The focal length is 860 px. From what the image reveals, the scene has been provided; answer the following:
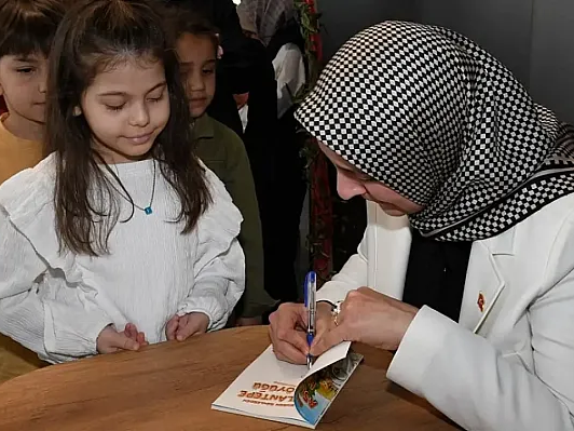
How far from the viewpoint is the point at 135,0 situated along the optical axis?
2147 mm

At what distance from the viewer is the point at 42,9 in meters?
2.47

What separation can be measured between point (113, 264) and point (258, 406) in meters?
0.58

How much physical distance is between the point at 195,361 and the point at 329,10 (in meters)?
2.52

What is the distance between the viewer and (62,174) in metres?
1.98

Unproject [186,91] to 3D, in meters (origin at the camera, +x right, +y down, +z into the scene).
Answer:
(-0.28, -0.34, 2.39)

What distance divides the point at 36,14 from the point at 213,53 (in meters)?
0.53

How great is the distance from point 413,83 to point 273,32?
209cm

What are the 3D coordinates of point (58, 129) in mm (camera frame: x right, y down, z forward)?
(-530, -201, 2016)

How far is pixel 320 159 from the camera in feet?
12.2

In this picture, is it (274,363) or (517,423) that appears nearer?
(517,423)

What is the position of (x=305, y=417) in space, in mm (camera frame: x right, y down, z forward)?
(33, 357, 1519)

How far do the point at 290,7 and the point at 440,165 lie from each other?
2.14 m

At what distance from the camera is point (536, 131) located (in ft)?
5.04

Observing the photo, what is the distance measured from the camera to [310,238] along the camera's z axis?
12.6ft

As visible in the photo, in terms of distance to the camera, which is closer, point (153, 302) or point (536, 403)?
point (536, 403)

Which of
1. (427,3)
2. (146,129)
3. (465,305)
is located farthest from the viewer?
(427,3)

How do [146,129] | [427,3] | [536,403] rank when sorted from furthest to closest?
[427,3]
[146,129]
[536,403]

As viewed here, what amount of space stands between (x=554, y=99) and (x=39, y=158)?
1983mm

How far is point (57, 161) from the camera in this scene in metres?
2.00

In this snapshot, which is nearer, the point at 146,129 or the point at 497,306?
the point at 497,306

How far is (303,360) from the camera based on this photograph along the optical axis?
1.73 meters

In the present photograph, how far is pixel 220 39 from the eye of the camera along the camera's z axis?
3151mm
